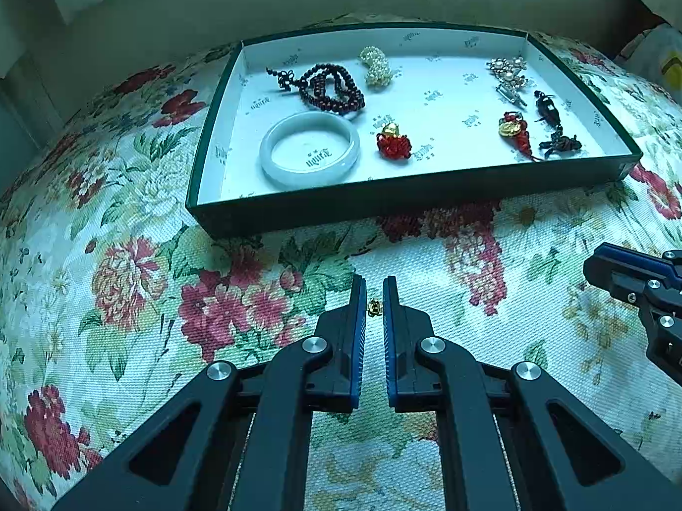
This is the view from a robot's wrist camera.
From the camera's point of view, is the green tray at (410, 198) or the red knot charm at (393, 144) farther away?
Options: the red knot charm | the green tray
the red knot charm

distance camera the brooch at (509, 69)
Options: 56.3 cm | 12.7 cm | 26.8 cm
26.8 cm

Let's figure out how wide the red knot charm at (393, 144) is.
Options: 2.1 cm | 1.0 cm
2.1 cm

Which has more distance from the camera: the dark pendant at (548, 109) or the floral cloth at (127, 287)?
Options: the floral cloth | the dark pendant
the dark pendant

